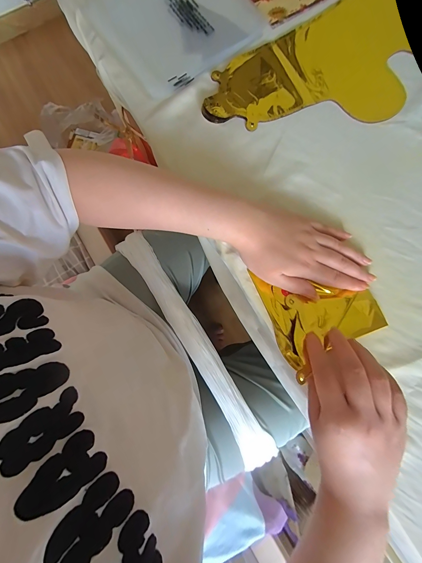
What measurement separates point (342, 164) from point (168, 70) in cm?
27.5

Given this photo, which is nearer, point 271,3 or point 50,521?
point 50,521

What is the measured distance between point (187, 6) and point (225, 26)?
2.76 inches

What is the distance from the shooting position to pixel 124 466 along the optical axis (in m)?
0.23

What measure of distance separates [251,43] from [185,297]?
455 mm

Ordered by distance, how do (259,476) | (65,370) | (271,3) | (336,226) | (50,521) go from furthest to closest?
(259,476), (271,3), (336,226), (65,370), (50,521)

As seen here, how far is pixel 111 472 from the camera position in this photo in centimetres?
22.1

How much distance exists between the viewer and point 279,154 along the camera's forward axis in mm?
347

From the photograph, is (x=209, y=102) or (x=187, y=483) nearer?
(x=187, y=483)

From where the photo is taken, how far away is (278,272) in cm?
29.9

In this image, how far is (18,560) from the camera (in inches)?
5.80

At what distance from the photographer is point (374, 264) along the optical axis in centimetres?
33.6

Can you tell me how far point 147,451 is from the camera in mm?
253

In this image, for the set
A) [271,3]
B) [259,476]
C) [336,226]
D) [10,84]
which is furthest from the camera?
[10,84]

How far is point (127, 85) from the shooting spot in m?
0.35

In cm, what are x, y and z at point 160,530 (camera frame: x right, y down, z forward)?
(-4.1, 19.0, 22.3)

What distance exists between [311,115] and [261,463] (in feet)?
1.94

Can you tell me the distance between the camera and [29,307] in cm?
24.4

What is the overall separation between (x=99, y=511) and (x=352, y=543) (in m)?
0.22

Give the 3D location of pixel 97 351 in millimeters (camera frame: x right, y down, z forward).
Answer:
(-121, 71, 281)

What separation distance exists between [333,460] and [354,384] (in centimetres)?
7.4

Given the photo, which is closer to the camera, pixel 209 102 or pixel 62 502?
pixel 62 502

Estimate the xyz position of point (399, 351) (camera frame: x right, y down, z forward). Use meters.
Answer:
(0.216, 0.078, 0.326)
